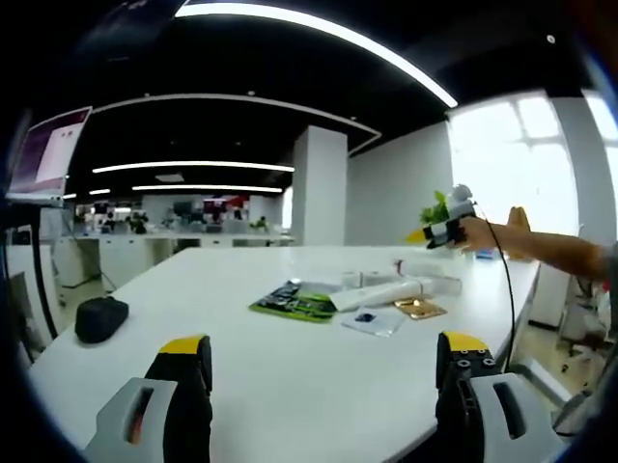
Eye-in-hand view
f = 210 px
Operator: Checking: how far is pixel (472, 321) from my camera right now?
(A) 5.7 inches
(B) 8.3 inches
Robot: (B) 8.3 inches
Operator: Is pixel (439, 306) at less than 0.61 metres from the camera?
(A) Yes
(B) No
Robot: (A) Yes
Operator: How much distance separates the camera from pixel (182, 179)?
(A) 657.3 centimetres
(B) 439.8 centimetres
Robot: (B) 439.8 centimetres
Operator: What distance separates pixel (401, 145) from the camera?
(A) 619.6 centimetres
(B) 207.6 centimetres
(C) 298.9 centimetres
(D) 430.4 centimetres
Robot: (C) 298.9 centimetres
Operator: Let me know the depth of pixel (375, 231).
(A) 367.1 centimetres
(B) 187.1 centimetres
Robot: (A) 367.1 centimetres
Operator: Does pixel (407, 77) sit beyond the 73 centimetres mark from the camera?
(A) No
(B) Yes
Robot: (B) Yes
